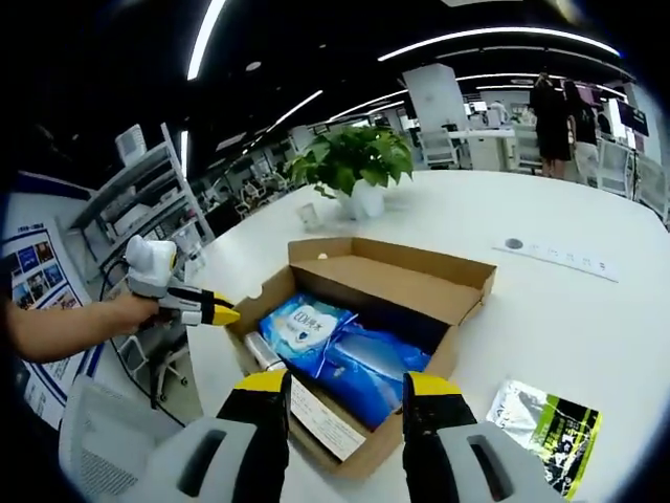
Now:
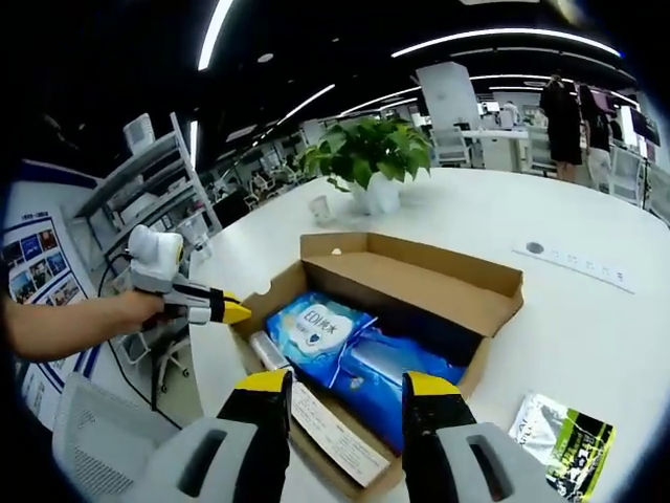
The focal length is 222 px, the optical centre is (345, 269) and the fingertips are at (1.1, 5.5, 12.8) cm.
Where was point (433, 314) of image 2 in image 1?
[405, 308]
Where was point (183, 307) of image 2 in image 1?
[176, 311]
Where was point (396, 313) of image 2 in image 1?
[374, 309]
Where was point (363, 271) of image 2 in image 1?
[347, 273]
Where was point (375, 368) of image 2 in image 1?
[354, 357]
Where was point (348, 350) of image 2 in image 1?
[332, 344]
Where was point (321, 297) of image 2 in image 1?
[309, 298]
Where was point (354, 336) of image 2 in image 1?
[337, 331]
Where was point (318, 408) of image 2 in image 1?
[306, 395]
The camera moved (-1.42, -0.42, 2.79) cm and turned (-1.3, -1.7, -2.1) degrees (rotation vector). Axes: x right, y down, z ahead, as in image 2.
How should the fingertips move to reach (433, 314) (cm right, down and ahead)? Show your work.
In image 1: (405, 308)
Lens distortion: too large to triangulate
Estimated depth ≈ 18.2 cm
Right of the camera ≈ 7.8 cm
Down from the camera ≈ 4.0 cm
Offset = (right, down, depth) − fingertips = (7.8, 4.0, 18.2) − (1.1, 5.5, 12.8) = (6.7, -1.5, 5.4) cm
Between the fingers? no
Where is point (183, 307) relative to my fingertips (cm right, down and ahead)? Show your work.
In image 1: (176, 311)
Lens distortion: too large to triangulate
Estimated depth ≈ 21.5 cm
Right of the camera ≈ -19.7 cm
Down from the camera ≈ 4.6 cm
Offset = (right, down, depth) − fingertips = (-19.7, 4.6, 21.5) − (1.1, 5.5, 12.8) = (-20.8, -0.9, 8.7) cm
Between the fingers? no
